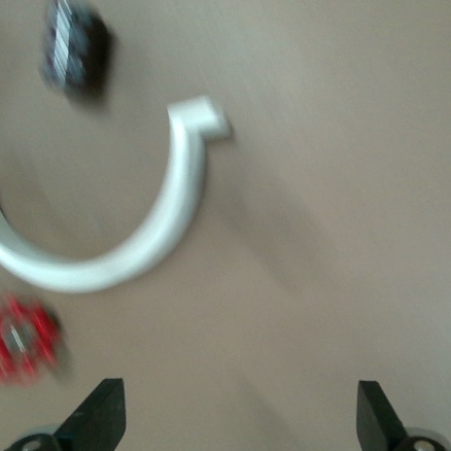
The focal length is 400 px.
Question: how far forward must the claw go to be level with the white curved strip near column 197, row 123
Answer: Approximately 3.0 inches.

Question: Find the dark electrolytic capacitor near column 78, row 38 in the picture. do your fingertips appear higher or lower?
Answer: Lower.

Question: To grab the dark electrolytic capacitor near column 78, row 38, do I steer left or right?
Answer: Left.

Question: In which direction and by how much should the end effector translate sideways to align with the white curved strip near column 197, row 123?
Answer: Left 1.2 inches.

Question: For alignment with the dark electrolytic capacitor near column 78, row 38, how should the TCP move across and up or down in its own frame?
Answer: Left 3.9 inches; up 7.1 inches.

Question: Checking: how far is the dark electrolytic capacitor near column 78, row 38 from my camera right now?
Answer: Approximately 9.2 inches.

